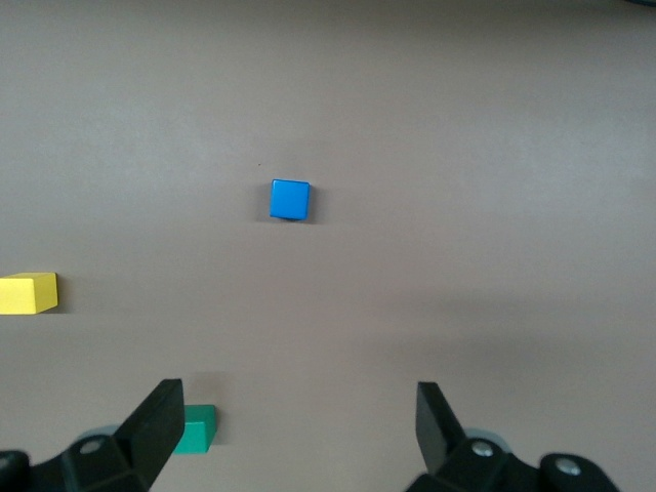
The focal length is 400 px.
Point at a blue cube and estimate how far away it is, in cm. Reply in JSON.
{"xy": [289, 200], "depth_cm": 52.7}
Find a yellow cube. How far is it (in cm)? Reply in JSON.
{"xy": [29, 293], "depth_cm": 51.1}
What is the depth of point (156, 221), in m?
0.575
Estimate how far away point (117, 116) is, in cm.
55.6
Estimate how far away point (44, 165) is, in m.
0.560
